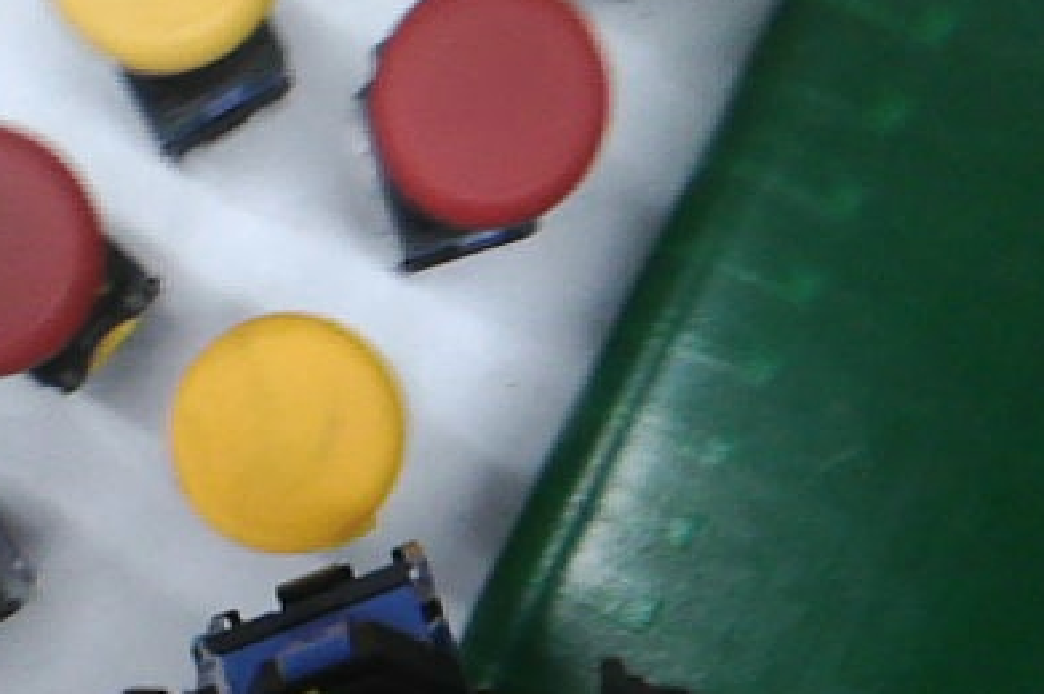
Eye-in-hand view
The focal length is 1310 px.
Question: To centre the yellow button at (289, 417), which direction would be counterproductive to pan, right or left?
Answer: right

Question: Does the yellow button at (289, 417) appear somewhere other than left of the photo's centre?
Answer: no

